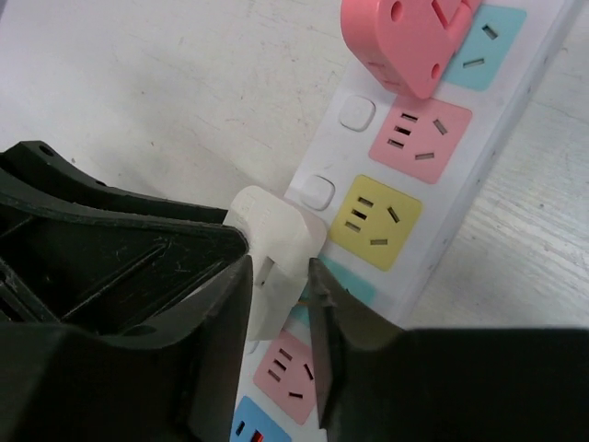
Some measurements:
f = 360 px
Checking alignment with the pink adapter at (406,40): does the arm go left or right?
right
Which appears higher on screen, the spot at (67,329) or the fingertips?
the fingertips
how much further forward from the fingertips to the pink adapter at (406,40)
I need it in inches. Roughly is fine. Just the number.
2
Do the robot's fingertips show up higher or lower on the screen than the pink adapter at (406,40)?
lower
